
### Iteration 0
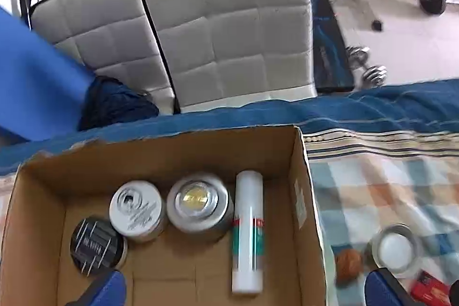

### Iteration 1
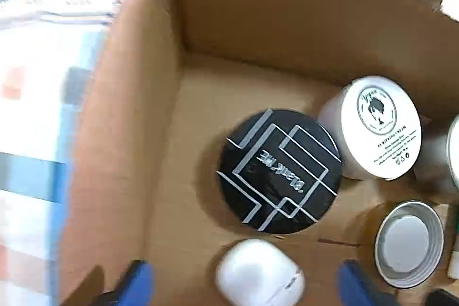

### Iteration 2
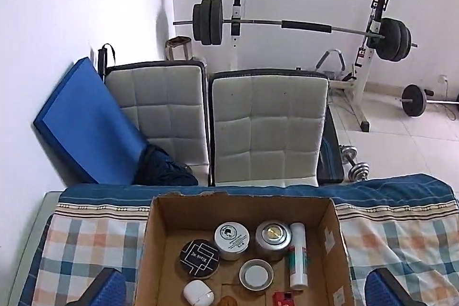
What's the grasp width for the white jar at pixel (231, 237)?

6.8 cm

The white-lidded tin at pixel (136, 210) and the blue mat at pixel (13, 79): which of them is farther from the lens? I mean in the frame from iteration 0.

the blue mat

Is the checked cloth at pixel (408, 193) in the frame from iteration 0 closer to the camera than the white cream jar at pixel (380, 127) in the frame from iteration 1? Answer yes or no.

no

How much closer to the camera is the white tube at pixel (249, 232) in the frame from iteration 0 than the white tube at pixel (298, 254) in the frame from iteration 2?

23.1 cm

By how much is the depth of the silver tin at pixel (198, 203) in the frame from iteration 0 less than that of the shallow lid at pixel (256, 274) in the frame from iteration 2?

22.3 cm

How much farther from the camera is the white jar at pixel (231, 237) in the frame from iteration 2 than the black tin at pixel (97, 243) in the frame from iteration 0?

23.3 cm

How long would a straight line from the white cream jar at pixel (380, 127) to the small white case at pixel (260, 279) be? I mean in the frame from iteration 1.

11.5 cm

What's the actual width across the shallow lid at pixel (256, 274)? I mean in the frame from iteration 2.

6.4 cm

